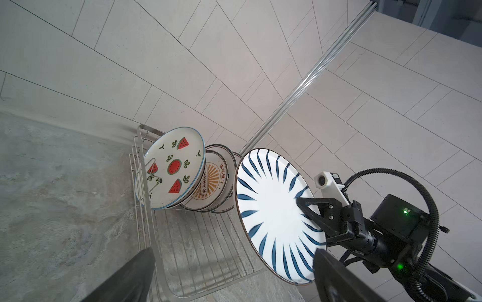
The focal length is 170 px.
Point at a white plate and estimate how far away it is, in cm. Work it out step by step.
Pixel: (208, 191)
Opposite edges: (195, 210), (221, 156)
Size in the image = √((221 - 195)² + (210 - 156)²) = 60 px
True size ≈ 16.4 cm
Distance = focal length × true size / size in the image = 170 × 16.4 / 60 = 46.5 cm
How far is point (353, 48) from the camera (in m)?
0.75
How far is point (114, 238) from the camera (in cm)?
32.4
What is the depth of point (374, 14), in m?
0.72
